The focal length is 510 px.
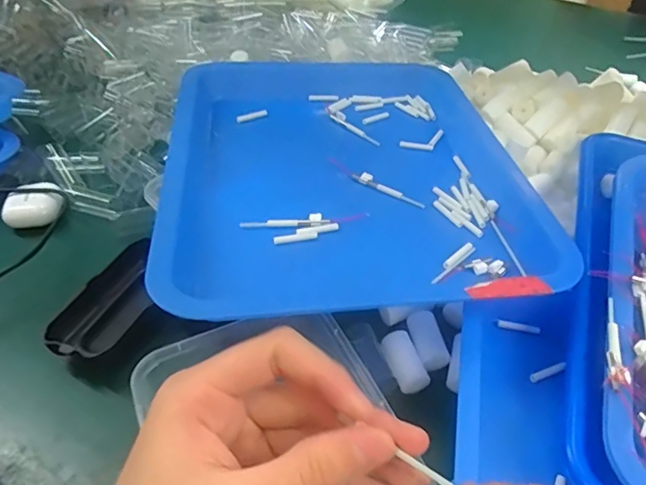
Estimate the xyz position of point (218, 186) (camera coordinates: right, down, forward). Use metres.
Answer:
(-0.075, -0.040, 0.377)

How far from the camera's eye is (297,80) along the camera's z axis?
1.718 feet

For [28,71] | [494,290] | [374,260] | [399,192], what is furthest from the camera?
[28,71]

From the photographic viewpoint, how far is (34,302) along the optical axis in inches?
15.41

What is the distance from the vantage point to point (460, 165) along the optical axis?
435mm

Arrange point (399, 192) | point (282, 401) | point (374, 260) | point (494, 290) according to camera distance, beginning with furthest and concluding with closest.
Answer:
point (399, 192) > point (374, 260) > point (494, 290) > point (282, 401)

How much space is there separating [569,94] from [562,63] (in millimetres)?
729

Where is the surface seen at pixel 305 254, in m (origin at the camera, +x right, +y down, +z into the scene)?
(-0.012, 0.008, 0.349)

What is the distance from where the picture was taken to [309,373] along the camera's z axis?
0.181m

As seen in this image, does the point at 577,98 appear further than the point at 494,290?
Yes

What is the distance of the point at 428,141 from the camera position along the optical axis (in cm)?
46.6

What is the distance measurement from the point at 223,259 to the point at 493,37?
969mm

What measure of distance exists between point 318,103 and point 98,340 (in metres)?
0.293

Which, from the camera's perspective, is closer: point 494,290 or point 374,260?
point 494,290

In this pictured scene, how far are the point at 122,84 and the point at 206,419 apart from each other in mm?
533

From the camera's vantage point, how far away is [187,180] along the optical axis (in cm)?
36.4

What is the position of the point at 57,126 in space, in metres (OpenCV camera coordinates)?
(-0.287, -0.125, 0.574)

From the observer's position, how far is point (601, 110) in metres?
0.474

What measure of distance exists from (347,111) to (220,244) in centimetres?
22.4

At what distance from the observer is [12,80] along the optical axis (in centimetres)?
54.3

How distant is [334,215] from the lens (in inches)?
14.86

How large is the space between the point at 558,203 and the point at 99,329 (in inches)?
15.11

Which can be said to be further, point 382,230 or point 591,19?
point 591,19
